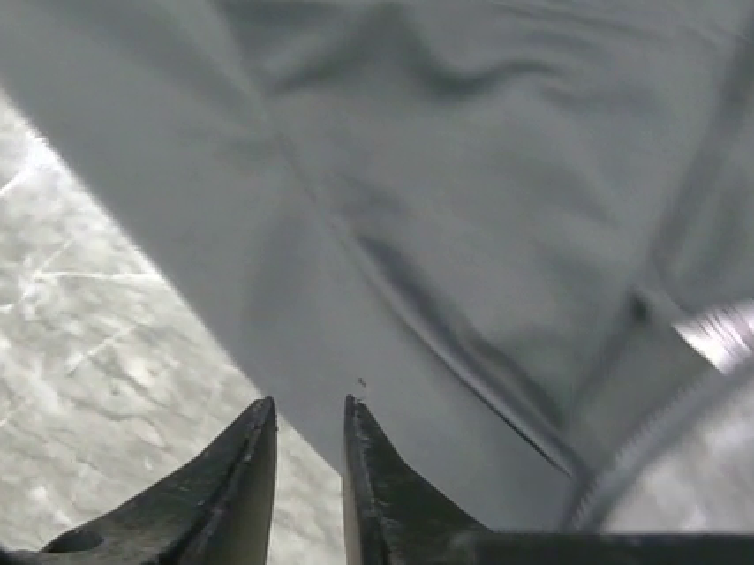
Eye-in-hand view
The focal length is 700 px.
### Is the grey fabric @ (437, 158) past the 2 in mark from the gripper's fingertips when measured in a straight line? (yes/no)
yes

### Look at the white label: is the grey fabric @ (437, 158) to its left or its right in the photo?
left

### If the robot picked up the grey fabric @ (437, 158) and carried it over to the white label, would it move up or down in the image?
down

